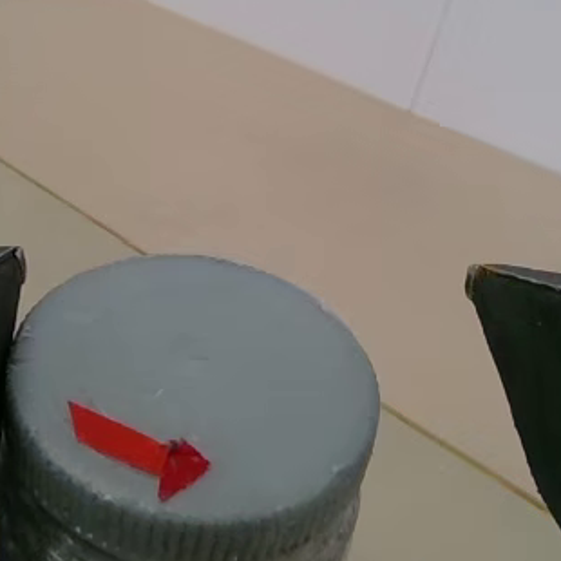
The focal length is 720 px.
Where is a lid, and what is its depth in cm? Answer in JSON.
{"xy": [198, 350], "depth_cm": 8.6}
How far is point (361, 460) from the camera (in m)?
0.081
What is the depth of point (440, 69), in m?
0.673
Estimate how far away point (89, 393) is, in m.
0.076
